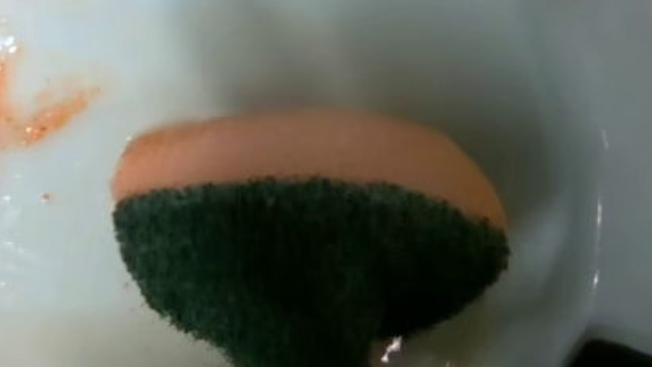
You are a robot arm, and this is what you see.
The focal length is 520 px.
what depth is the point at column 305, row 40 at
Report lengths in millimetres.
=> 85 millimetres.
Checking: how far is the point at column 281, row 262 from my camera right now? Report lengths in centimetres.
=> 6.7 centimetres.
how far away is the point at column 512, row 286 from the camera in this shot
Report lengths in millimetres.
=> 115 millimetres.
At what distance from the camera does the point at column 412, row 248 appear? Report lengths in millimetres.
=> 71 millimetres.
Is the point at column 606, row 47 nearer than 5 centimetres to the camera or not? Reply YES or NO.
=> NO.
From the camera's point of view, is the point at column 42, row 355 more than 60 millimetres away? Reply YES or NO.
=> YES.
